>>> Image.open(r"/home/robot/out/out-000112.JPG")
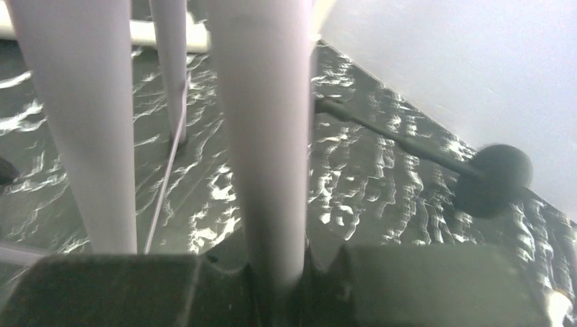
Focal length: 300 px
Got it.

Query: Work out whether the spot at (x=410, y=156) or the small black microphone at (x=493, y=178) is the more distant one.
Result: the spot at (x=410, y=156)
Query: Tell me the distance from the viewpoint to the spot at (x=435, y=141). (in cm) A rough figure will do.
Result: about 53 centimeters
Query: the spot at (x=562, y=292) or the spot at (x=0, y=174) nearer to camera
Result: the spot at (x=0, y=174)
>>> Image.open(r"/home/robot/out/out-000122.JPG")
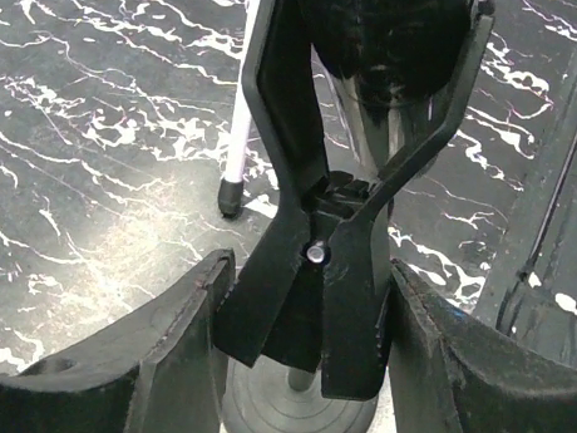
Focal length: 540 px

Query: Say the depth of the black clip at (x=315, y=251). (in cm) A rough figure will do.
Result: about 11 centimeters
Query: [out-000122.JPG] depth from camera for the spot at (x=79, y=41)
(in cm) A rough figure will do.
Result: about 51 centimeters
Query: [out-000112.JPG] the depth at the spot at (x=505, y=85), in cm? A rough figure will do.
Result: about 47 centimeters
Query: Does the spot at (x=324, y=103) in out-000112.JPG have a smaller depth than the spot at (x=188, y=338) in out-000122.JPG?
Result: no
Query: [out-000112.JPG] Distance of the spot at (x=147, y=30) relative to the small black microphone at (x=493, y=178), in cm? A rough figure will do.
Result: about 49 centimeters
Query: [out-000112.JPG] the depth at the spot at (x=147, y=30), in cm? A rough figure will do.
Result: about 35 centimeters
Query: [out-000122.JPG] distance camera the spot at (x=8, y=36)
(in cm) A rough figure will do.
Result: about 51 centimeters
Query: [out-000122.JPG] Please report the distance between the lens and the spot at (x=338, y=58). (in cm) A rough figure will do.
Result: about 10 centimeters
